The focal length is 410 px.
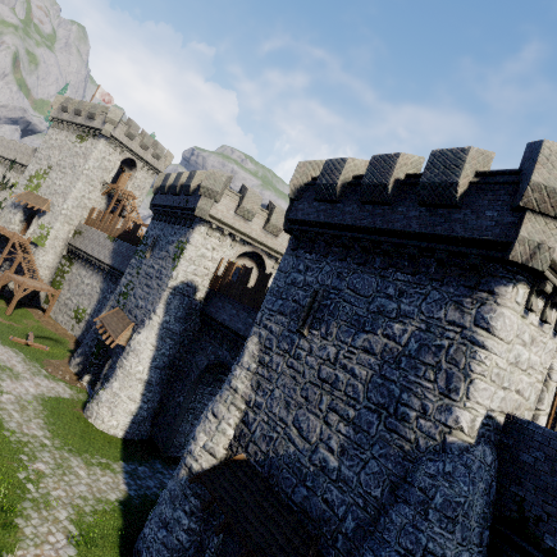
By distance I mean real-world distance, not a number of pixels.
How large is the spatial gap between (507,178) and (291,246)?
351 inches

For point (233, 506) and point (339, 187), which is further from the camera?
point (339, 187)

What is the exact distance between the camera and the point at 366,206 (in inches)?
580

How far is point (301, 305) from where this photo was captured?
53.2 feet

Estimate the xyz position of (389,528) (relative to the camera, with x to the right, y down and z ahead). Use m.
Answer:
(2.66, 5.89, 10.70)

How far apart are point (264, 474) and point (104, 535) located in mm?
7448

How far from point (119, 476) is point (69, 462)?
8.12 ft

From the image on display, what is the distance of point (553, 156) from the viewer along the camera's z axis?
393 inches

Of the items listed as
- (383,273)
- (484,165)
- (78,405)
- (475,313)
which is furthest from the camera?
(78,405)

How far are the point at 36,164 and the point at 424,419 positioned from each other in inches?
2030

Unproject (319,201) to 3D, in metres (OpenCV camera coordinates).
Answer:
(1.70, -3.26, 16.78)

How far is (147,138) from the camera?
1898 inches

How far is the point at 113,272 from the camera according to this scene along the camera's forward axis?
3852 centimetres

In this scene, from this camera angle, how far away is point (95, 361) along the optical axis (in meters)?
30.9

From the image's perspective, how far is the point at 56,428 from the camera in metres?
23.0

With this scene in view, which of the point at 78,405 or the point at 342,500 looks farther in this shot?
the point at 78,405

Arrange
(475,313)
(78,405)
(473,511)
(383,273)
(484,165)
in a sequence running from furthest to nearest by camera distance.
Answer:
1. (78,405)
2. (383,273)
3. (484,165)
4. (475,313)
5. (473,511)

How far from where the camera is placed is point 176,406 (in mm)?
26635

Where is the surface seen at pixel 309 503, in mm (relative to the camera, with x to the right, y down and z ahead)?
(888, 6477, 12922)

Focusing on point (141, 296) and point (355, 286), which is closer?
point (355, 286)

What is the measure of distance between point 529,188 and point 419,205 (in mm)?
3282

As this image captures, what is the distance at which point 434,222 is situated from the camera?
12.3 metres

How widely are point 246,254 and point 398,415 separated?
779 inches
